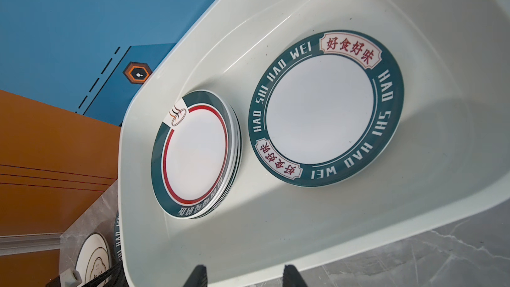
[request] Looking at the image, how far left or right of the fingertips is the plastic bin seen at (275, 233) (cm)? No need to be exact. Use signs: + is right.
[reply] +4
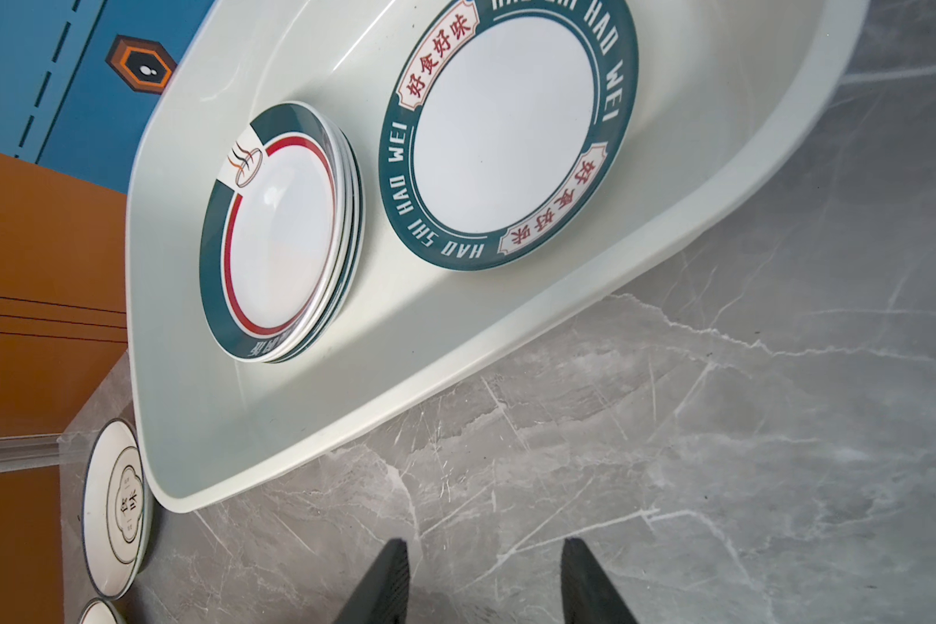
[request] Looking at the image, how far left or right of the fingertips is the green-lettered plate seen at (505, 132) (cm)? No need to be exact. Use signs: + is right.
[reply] +2
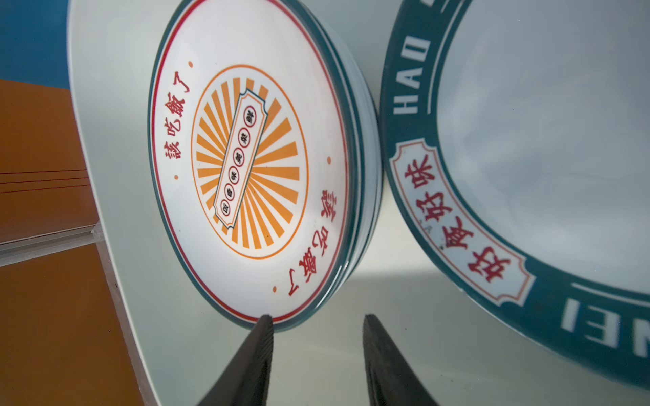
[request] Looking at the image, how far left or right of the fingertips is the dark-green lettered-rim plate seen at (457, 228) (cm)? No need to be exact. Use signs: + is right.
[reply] +7
